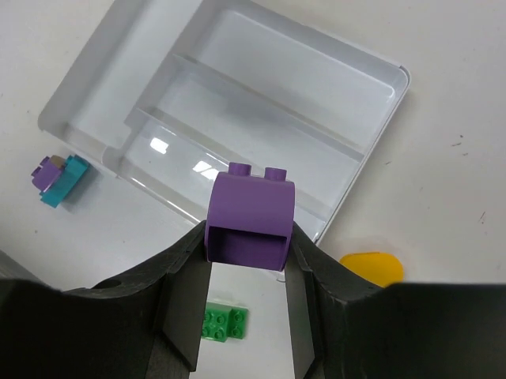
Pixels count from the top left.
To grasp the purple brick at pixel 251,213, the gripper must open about 1.2 inches.
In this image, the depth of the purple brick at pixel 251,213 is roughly 4.5 inches.
